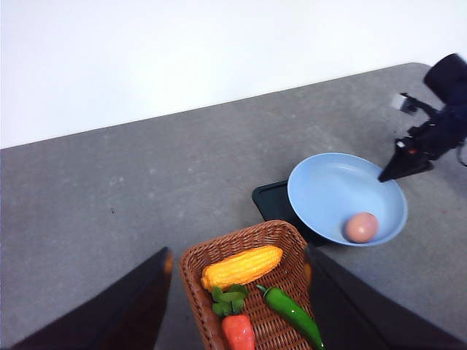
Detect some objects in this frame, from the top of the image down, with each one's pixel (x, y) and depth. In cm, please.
light blue plate: [325, 190]; 66.0 cm
black plastic tray: [272, 202]; 66.1 cm
pink round object: [361, 227]; 55.9 cm
yellow corn cob: [243, 267]; 49.5 cm
green chili pepper: [276, 298]; 47.8 cm
brown woven basket: [271, 332]; 47.5 cm

